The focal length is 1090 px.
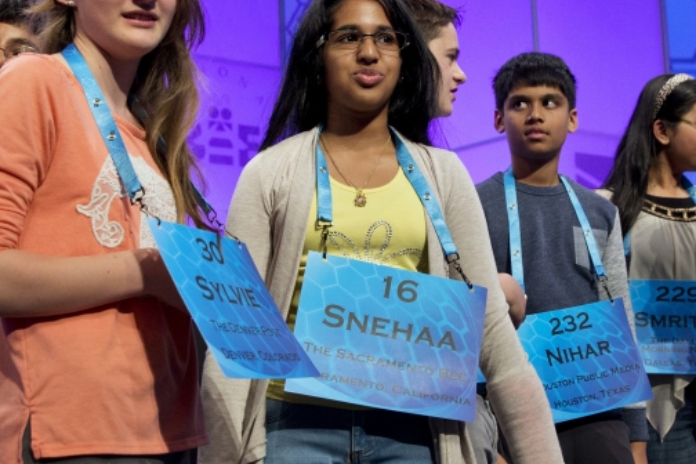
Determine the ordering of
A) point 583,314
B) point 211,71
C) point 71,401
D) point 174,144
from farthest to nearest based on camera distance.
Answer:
point 211,71 → point 583,314 → point 174,144 → point 71,401

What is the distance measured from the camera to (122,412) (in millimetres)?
1193

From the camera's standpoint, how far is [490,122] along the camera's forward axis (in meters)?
5.57

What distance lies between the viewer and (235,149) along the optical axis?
5638mm

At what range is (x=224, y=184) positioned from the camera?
562cm

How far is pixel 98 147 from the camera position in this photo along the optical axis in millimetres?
1281

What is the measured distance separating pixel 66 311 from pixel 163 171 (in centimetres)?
27

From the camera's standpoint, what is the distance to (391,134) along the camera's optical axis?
1.76m

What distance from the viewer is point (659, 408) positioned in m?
2.51

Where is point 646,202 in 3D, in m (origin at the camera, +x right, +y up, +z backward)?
(0.75, 0.07, -2.73)

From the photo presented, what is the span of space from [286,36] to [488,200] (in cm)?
406

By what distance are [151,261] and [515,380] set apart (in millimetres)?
669

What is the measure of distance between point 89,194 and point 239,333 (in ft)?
0.81

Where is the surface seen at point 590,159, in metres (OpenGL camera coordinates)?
(1.27, 0.38, -5.67)

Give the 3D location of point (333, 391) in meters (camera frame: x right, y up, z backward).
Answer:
(-0.02, -0.21, -1.44)

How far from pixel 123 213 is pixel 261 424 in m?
0.39

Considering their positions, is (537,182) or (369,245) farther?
(537,182)

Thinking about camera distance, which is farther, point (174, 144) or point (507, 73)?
point (507, 73)

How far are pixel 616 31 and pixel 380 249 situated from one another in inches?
183

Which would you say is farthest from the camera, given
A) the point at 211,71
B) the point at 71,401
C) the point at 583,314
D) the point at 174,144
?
the point at 211,71

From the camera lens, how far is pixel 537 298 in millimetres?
2374

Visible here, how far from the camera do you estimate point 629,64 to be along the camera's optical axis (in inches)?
233
